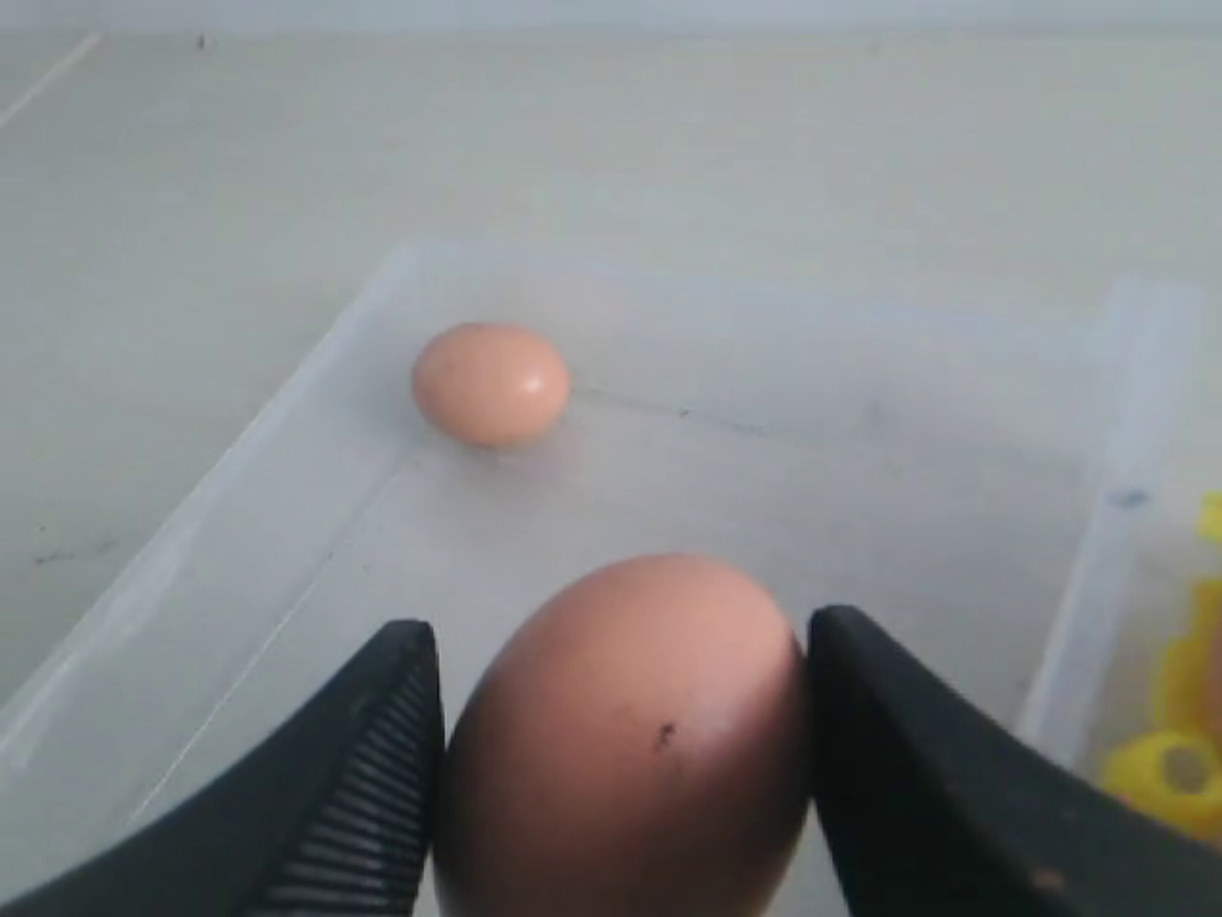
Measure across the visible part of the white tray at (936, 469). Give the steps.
True size ≈ 35.8 cm
Edges: (114, 585), (1155, 448)
Apparent size = √((1155 − 114)² + (585 − 448)²) = 1050 px
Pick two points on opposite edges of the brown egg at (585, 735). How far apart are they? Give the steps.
True size ≈ 4.0 cm
Edges: (455, 735), (808, 735)
Apparent size = 808 − 455 = 353 px
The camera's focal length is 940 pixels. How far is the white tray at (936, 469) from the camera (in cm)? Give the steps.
Depth = focal length × true size ÷ apparent size = 940 × 35.8 ÷ 1050 = 32.0 cm
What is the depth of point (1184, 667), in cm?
20.2
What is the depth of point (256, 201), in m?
0.509
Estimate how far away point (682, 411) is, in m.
0.336
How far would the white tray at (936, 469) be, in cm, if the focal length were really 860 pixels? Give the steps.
Depth = focal length × true size ÷ apparent size = 860 × 35.8 ÷ 1050 = 29.3 cm
